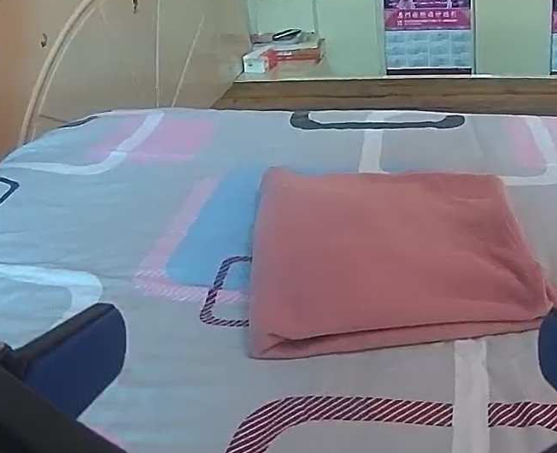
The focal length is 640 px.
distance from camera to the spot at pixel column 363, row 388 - 449mm
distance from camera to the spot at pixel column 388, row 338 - 492mm
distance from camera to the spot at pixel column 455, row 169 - 740mm
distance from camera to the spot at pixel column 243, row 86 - 2439mm
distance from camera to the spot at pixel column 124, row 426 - 439mm
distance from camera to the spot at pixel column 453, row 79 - 2470mm
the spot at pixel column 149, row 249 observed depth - 648mm
